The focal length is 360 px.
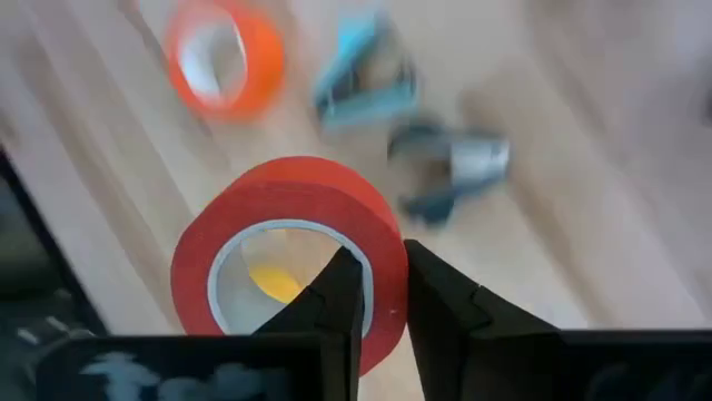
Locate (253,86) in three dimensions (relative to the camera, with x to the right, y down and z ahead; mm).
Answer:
(-56, -62, 201)

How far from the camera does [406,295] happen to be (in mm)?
92

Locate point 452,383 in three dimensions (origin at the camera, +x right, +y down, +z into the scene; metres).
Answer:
(0.018, 0.034, 0.067)

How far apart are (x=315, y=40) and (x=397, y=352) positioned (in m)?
0.188

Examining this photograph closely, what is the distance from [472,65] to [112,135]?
10.04 inches

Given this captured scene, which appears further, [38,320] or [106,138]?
[38,320]

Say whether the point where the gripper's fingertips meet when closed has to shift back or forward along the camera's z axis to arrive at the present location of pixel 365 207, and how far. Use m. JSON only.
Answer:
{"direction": "back", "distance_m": 0.022}

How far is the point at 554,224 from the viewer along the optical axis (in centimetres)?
17.8

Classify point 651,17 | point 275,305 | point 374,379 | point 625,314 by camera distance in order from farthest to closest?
point 374,379
point 625,314
point 651,17
point 275,305

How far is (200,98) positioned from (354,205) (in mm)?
174

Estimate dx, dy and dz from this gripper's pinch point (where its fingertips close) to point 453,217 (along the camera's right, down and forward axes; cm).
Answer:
(4.3, -0.8, 8.5)

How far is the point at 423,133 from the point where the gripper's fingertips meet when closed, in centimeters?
9.6

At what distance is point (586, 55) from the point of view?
0.534ft

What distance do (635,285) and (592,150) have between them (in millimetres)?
67

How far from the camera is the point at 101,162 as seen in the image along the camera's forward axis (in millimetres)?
276

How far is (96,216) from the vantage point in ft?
0.942

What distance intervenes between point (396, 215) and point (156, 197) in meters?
0.178

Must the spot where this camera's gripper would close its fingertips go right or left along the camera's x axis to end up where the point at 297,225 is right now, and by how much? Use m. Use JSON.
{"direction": "left", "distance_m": 0.024}

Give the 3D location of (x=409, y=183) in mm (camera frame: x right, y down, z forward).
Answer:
(31, -8, 199)

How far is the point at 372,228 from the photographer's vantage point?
3.46 inches

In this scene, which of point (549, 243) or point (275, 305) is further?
point (549, 243)

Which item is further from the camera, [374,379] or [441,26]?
[374,379]

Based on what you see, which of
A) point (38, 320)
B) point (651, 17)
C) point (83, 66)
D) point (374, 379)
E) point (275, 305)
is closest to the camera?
point (275, 305)

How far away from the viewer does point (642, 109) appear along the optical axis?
159 millimetres

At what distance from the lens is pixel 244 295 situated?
0.360ft

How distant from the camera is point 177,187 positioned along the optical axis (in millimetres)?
255

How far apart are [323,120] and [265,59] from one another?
1.83 inches
